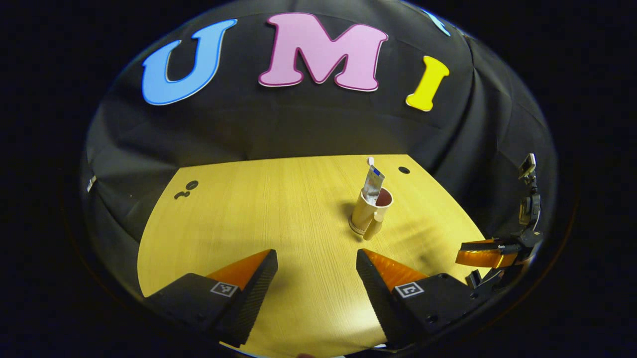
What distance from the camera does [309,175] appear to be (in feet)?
1.765

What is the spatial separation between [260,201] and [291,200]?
0.090m

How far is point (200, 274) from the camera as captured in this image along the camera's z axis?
22.9 cm

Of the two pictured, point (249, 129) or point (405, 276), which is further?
point (249, 129)

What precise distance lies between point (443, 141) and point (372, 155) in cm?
45.1

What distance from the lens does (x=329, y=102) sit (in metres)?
0.418

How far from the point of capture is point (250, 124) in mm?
428

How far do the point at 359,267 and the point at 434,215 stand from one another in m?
0.482

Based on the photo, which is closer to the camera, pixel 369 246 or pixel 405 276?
pixel 405 276

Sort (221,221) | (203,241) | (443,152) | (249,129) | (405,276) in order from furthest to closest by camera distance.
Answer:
(443,152) → (249,129) → (221,221) → (203,241) → (405,276)

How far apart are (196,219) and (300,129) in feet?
1.467

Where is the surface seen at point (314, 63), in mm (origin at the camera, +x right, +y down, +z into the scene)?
(-7, -352, 300)

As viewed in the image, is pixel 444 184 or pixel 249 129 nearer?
pixel 249 129

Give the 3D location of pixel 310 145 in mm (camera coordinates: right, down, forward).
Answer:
(-24, -156, 560)

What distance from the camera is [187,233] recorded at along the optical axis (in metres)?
0.300

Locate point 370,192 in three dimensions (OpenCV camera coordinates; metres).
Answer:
(0.112, 0.023, 0.328)

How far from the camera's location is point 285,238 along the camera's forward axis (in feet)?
1.140

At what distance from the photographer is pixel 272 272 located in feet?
0.403

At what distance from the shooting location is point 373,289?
3.35 inches

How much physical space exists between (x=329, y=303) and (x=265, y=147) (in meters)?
0.548

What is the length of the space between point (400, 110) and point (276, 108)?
0.431 meters

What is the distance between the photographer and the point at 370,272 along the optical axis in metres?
0.100

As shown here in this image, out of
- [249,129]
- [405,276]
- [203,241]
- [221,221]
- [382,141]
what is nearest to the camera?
[405,276]
